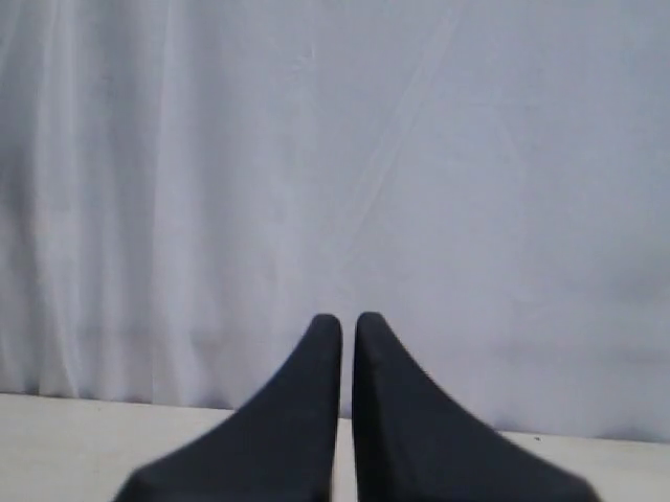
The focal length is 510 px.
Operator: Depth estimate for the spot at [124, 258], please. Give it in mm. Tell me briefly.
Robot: 810 mm, roughly.
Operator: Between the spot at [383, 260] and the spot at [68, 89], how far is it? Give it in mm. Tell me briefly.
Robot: Around 544 mm.
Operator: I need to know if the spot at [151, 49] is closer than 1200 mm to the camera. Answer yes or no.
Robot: yes
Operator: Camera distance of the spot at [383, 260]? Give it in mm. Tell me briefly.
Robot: Roughly 733 mm from the viewpoint.
